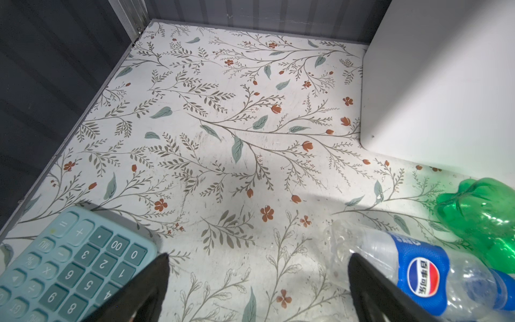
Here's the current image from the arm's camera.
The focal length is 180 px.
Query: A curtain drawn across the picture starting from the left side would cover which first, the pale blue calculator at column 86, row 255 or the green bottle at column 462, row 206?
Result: the pale blue calculator
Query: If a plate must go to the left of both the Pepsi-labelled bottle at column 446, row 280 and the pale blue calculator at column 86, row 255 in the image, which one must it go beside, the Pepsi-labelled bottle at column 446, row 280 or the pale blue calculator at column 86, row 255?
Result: the pale blue calculator
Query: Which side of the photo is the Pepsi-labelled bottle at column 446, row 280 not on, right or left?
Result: left
